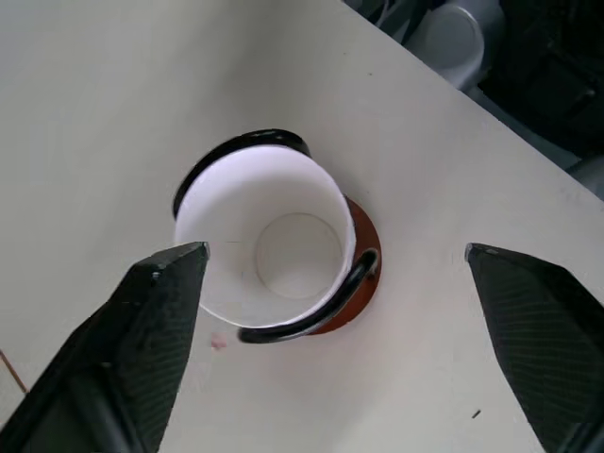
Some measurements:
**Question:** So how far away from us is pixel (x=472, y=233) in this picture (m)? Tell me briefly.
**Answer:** 0.252 m.

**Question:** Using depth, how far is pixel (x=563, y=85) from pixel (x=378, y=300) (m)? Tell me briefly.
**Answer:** I'd say 0.292 m.

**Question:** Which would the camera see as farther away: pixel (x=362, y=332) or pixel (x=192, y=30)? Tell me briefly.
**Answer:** I'd go with pixel (x=192, y=30).

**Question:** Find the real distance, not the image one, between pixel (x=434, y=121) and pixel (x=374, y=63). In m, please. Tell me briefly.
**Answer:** Close to 0.065 m.

